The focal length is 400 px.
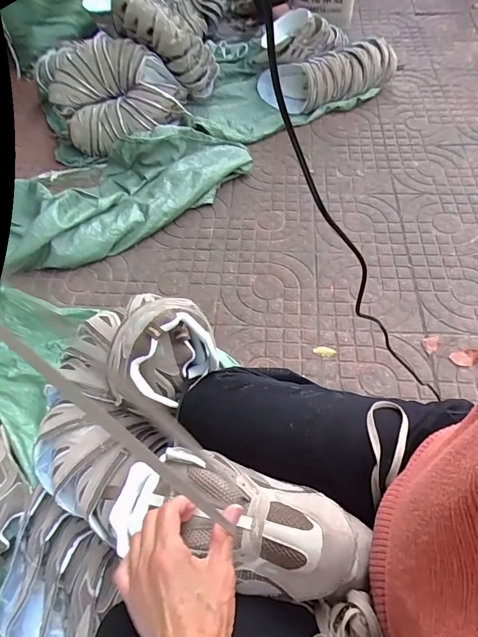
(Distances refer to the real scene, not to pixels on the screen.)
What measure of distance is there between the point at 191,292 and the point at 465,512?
33.45 inches

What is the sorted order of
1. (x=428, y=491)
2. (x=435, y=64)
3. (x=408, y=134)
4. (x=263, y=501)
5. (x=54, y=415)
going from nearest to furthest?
(x=428, y=491)
(x=263, y=501)
(x=54, y=415)
(x=408, y=134)
(x=435, y=64)

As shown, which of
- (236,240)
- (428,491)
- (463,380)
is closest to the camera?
(428,491)

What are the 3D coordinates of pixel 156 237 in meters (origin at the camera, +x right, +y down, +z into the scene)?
(-0.226, -0.220, 1.095)

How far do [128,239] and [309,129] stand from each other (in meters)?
0.728

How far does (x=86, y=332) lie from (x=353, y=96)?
4.231 feet

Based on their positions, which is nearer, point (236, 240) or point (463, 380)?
point (463, 380)

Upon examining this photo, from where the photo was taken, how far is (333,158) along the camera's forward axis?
4.197ft

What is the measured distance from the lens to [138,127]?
1.164 meters

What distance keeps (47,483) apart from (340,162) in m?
1.168

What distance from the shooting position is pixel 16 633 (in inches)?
23.15

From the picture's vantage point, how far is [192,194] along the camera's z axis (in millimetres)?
1113

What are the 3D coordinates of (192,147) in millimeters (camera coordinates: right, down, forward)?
(-143, -524, 1237)

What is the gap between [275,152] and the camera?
1.273 m

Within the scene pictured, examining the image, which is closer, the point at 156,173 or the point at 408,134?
the point at 156,173

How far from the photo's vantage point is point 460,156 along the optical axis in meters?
1.277

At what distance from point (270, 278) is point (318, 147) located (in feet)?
1.812

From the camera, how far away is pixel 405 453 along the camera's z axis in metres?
0.424

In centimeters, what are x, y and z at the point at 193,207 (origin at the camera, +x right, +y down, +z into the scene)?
(-13.0, -31.5, 114.4)

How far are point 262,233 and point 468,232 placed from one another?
0.566 m

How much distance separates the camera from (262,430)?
46.8 cm

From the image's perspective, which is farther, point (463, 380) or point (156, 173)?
point (156, 173)

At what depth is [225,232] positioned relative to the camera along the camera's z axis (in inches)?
43.97
